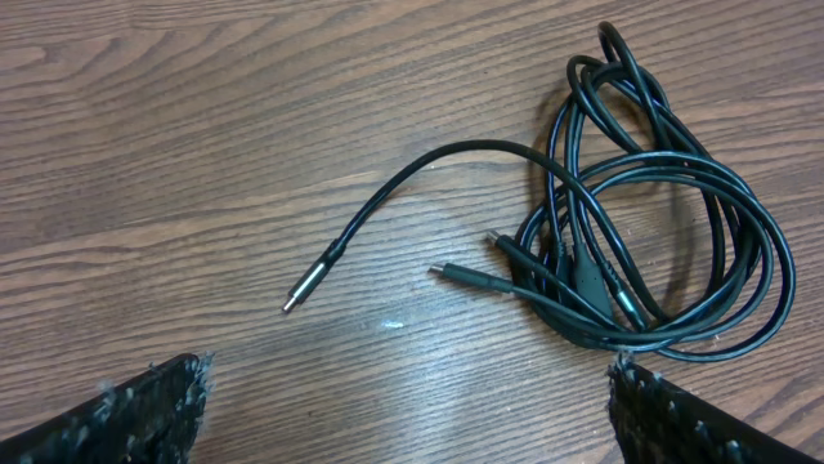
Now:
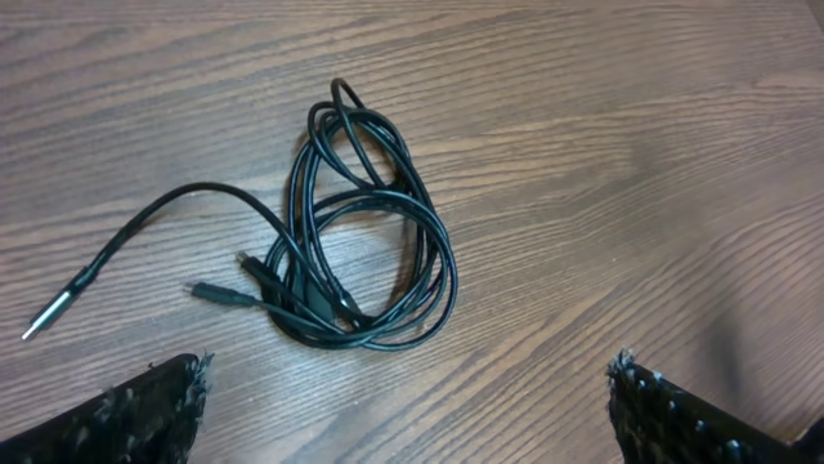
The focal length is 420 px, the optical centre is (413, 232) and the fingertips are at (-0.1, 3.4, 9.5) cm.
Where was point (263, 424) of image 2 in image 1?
[524, 442]
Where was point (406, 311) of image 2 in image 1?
[720, 308]
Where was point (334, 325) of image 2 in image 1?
[615, 322]
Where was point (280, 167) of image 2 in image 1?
[520, 137]
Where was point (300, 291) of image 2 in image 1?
[565, 279]
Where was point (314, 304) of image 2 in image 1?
[586, 295]
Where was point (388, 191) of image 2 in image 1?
[676, 154]
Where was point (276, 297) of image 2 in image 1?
[537, 284]
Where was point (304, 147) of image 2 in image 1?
[560, 108]
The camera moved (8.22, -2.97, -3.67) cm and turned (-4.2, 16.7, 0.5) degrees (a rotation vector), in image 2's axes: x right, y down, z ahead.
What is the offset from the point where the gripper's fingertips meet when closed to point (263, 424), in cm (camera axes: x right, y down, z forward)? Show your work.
Match in image 1: (524, 442)
Lens distortion: small
With the camera's turn undone = (524, 442) rotated by (4.2, -16.7, -0.5) degrees = (399, 398)
Disparity in x = 399 - 263 = 136 px
Pixels from centre = 399 - 413 = -14 px
Depth = (focal length · move right - pixels from centre · move ahead) / disparity = (420 · 8.22 - (-14) · (-3.67)) / 136 = (3452.4 - 51.38) / 136 = 3401.02 / 136 = 25.0 cm
Right of the camera = (x - centre x) · depth / focal length = (263 - 413) · 25.0 / 420 = -8.9 cm
Down from the camera = (y - centre y) · depth / focal length = (424 - 232) · 25.0 / 420 = 11.4 cm
From the fingertips = (right, down, depth) - fingertips = (-8.9, 11.4, 25.0) - (-0.1, 3.4, 9.5) = (-8.8, 8.0, 15.5) cm
Would the fingertips close on that exact spot? no
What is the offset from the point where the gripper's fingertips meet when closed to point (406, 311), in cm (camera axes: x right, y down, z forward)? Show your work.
Match in image 1: (720, 308)
Lens distortion: small
With the camera's turn undone = (720, 308) rotated by (4.2, -16.7, -0.5) degrees = (560, 266)
Disparity in x = 560 - 406 = 154 px
Pixels from centre = 560 - 413 = 147 px
Depth = (focal length · move right - pixels from centre · move ahead) / disparity = (420 · 8.22 - 147 · (-3.67)) / 154 = (3452.4 - (-539.49)) / 154 = 3991.89 / 154 = 25.9 cm
Right of the camera = (x - centre x) · depth / focal length = (406 - 413) · 25.9 / 420 = -0.4 cm
Down from the camera = (y - centre y) · depth / focal length = (311 - 232) · 25.9 / 420 = 4.9 cm
From the fingertips = (right, down, depth) - fingertips = (-0.4, 4.9, 25.9) - (-0.1, 3.4, 9.5) = (-0.3, 1.5, 16.4) cm
Would the fingertips close on that exact spot? no
